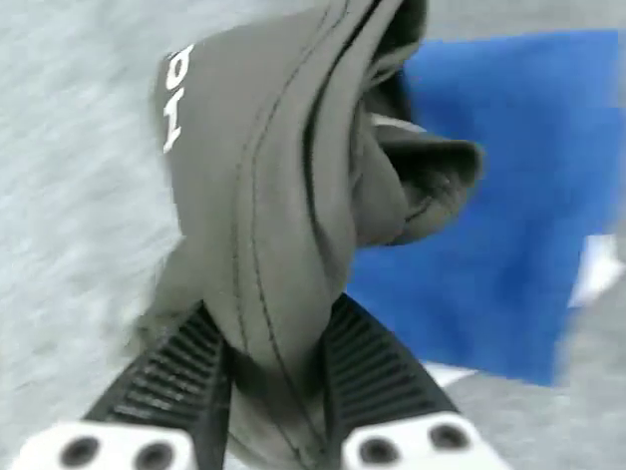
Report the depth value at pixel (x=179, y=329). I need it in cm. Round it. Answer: That's 10 centimeters.
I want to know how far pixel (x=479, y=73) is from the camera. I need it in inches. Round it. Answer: Somewhere near 10 inches.
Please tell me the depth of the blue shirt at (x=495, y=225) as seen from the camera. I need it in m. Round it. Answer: Looks like 0.26 meters.
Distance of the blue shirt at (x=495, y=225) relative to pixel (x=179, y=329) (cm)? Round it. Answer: About 21 centimeters.
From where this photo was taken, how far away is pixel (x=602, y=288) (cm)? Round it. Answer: Around 27 centimeters.
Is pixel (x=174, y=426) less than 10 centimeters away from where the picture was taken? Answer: Yes.
